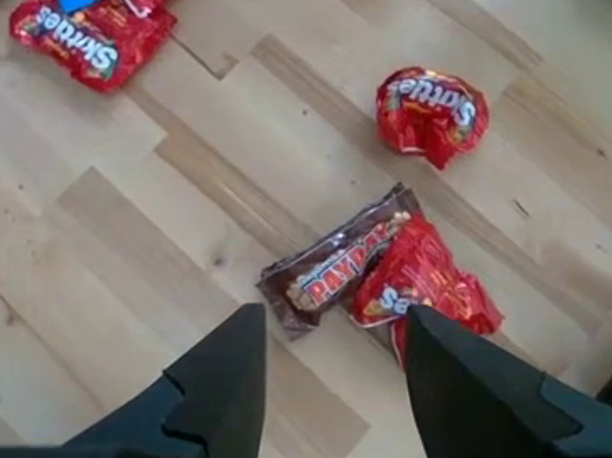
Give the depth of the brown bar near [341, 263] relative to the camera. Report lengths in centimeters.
29.0cm from the camera.
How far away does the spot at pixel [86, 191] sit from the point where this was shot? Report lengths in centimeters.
Estimated at 31.6cm.
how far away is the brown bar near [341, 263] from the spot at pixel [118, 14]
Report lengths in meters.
Best guess: 0.198m.
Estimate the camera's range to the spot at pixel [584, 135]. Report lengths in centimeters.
32.9cm.
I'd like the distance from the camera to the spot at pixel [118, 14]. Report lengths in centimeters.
Close to 32.6cm.
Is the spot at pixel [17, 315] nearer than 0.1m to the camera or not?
no
